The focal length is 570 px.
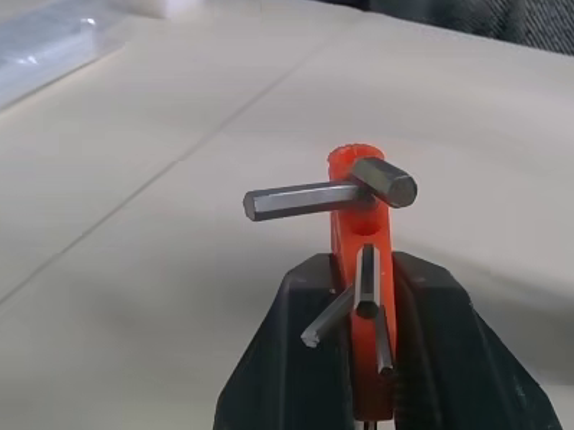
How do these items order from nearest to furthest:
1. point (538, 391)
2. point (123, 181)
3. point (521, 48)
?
point (538, 391)
point (123, 181)
point (521, 48)

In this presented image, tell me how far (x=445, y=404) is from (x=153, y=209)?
1.026ft

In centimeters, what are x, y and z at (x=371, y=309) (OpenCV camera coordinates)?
(1.1, 1.2, 7.2)

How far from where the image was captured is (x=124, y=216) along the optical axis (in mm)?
348

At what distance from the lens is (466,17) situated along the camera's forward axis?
0.826 meters

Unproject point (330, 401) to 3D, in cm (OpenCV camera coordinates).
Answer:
(0.5, 2.1, 6.2)

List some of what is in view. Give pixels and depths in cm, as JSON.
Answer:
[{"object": "holder", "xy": [353, 233], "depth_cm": 8.4}]

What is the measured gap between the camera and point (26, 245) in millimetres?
319

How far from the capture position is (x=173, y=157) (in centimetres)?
40.7

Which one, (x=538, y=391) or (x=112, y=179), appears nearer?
(x=538, y=391)

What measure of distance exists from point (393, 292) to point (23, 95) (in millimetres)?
464

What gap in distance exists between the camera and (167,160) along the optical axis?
1.323 feet

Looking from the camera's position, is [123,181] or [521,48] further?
[521,48]

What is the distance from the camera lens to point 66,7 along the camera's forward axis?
1.809 ft

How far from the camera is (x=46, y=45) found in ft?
1.569

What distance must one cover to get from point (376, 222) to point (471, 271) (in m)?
0.255

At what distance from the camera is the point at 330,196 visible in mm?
86

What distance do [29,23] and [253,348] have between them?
52.1 centimetres
